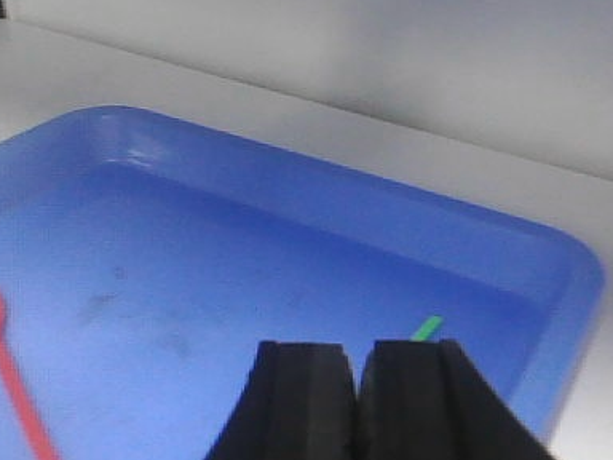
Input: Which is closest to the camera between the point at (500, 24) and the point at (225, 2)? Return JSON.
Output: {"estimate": "point at (500, 24)"}
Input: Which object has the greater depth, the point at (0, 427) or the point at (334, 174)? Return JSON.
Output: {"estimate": "point at (334, 174)"}
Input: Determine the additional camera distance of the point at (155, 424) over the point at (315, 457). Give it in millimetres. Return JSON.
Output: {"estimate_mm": 219}
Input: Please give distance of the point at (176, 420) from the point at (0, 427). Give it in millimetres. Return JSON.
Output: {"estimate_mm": 65}
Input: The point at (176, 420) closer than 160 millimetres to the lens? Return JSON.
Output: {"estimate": false}
